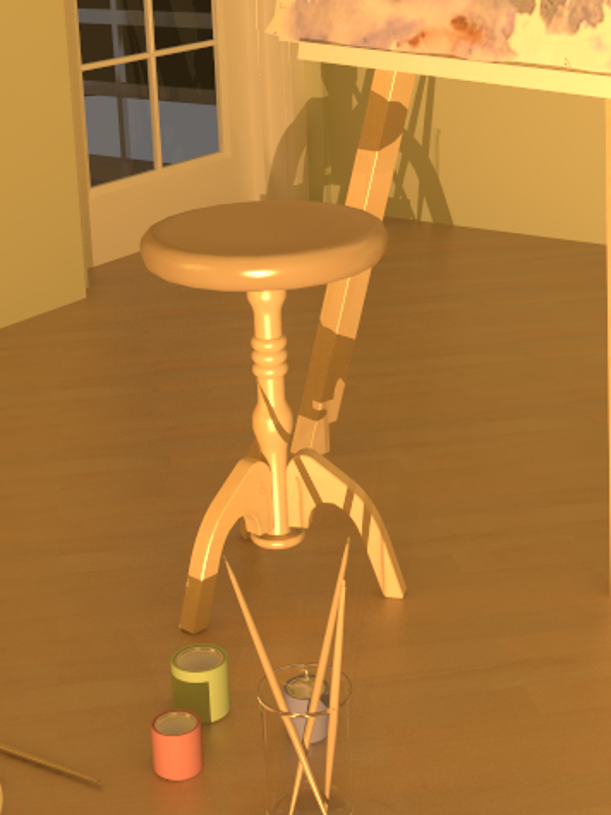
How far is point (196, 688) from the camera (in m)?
1.899
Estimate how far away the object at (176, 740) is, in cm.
181.7
